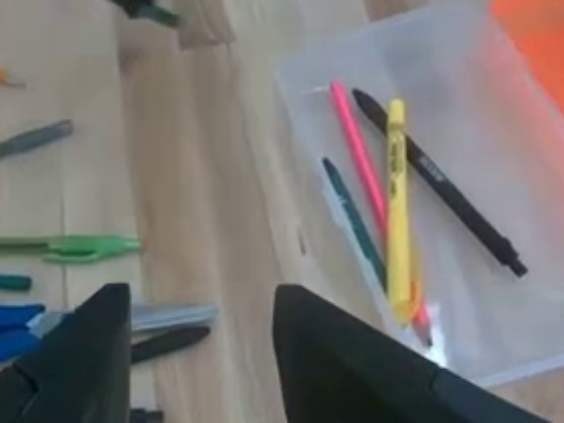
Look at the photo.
dist point (227, 421) to point (548, 175)? Report lengths in centimetres. Answer in JSON.
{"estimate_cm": 22.5}
I'd like the distance from the camera to point (138, 191). Report lengths in centimetres. Answer in JSON.
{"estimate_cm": 39.6}
How much distance separates the camera from point (548, 175)? Report lengths in centimetres. Answer in JSON.
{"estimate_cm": 40.5}
nearer the camera? point (227, 421) or point (282, 33)
Answer in JSON.
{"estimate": "point (227, 421)"}
I'd like the distance from the camera to point (457, 391). Report lengths in centimetres. Answer in JSON.
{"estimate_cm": 7.5}
What's the distance from my viewpoint to point (225, 274)? Report lengths in centimetres. Answer in JSON.
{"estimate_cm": 37.6}
Depth to point (447, 264), please. Report lengths in centimetres. Answer in JSON.
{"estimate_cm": 38.6}
Estimate the real-world distance between point (457, 391) and point (138, 191). Report lengths in centimetres. Answer in JSON.
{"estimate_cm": 33.9}
